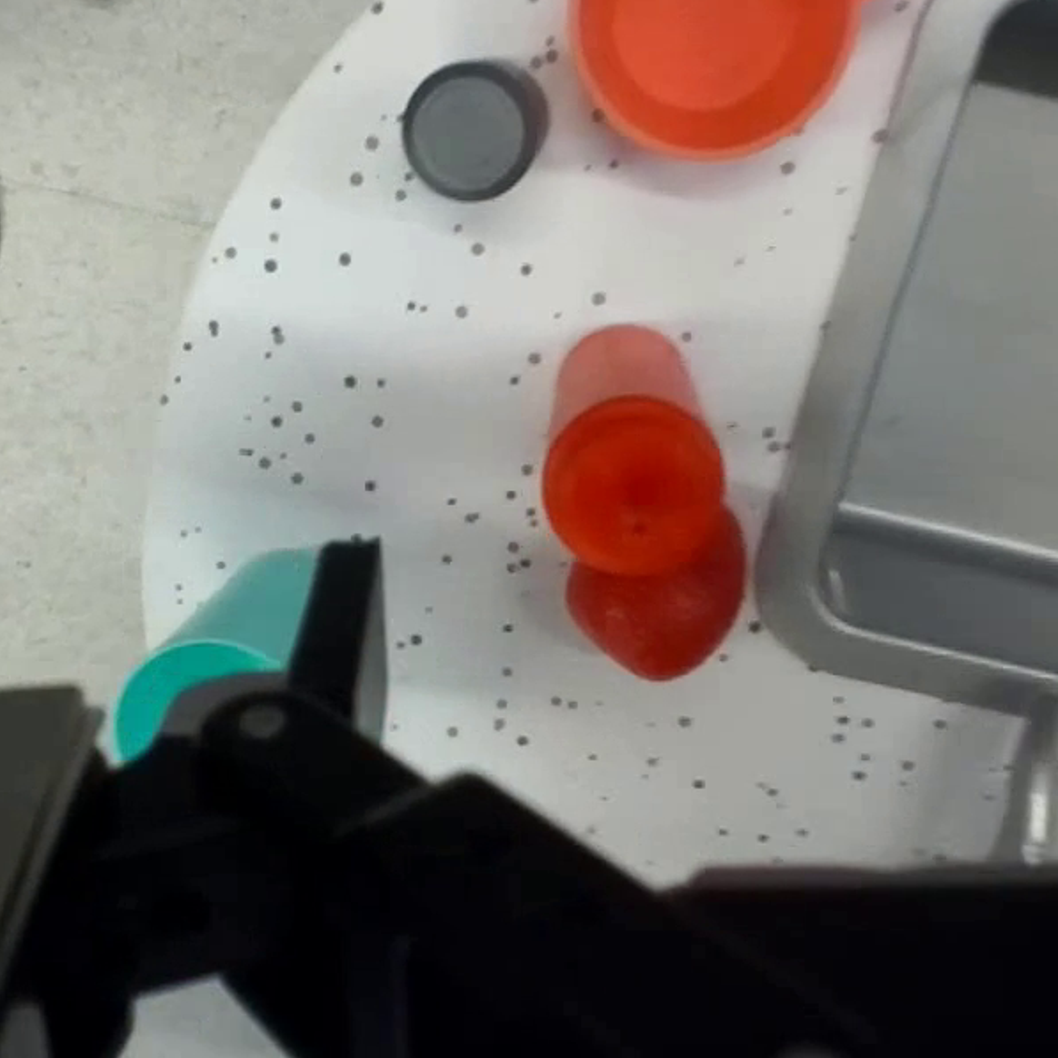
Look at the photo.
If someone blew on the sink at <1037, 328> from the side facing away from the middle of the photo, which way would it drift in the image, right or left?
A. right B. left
B
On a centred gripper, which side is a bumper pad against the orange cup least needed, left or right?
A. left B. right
A
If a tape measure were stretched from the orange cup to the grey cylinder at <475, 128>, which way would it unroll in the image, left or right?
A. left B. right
A
